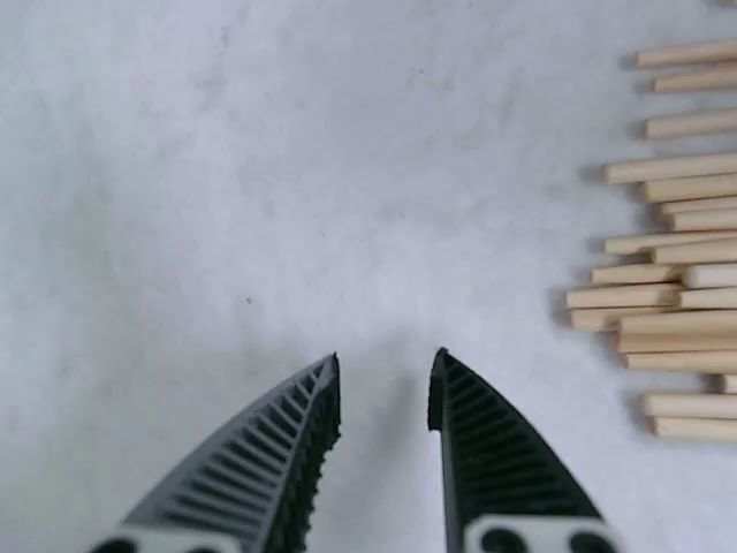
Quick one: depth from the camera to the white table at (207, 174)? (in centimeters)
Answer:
14.0 cm
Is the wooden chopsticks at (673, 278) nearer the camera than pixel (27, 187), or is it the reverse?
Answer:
the wooden chopsticks at (673, 278)
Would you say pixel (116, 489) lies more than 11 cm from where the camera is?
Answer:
yep
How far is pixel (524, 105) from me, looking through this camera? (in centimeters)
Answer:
13.1 cm
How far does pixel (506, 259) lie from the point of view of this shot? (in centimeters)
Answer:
12.8 cm
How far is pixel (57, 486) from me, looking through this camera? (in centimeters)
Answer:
13.8 cm
